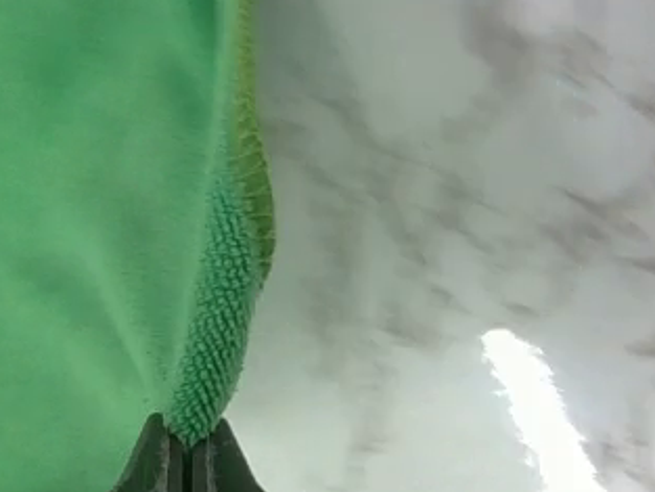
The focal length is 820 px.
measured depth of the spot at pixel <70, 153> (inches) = 9.8
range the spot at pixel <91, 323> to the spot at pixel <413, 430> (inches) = 4.1
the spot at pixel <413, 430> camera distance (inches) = 8.6
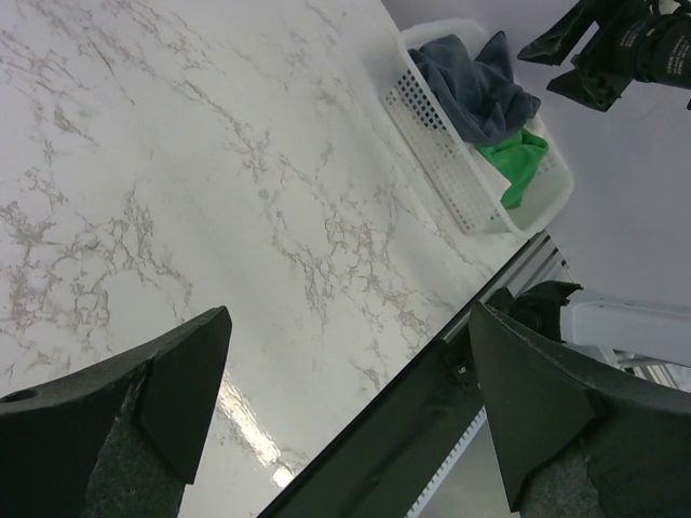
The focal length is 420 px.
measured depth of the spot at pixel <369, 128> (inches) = 25.6
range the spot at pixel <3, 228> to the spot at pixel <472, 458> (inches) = 23.1
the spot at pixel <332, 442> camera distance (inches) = 18.5
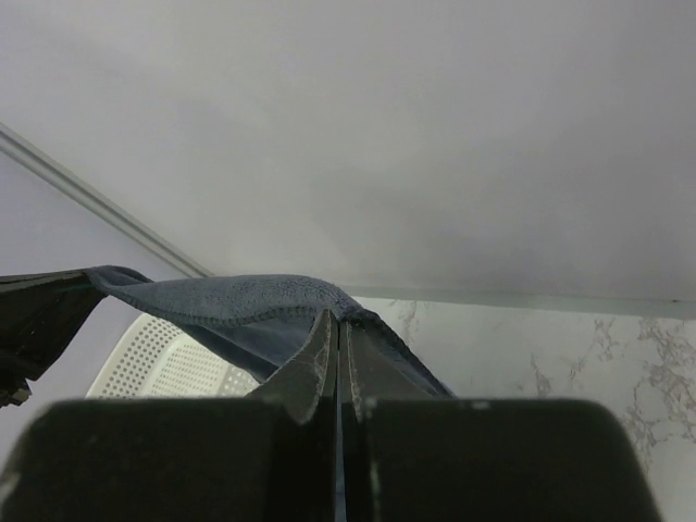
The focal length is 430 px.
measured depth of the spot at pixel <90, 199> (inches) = 28.9
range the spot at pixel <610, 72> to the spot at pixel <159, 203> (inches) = 24.4
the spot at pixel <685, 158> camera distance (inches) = 10.5
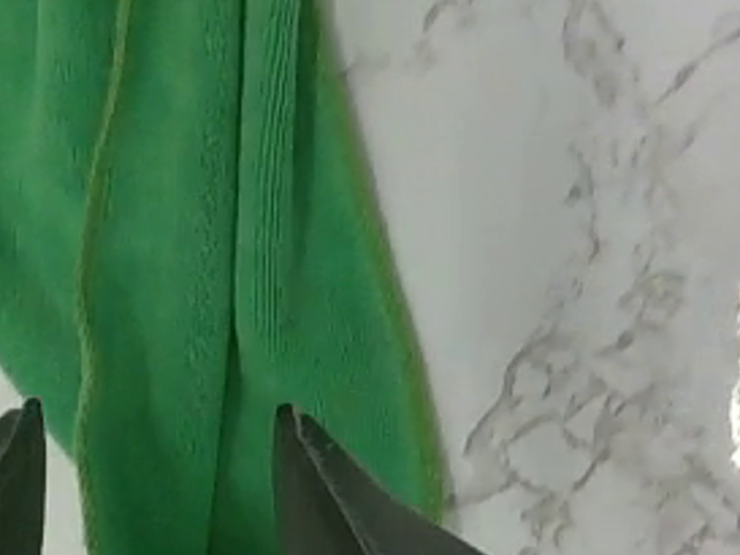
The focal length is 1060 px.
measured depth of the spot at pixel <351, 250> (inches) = 9.7
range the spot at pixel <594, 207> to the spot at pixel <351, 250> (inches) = 2.1
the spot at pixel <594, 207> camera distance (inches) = 9.4
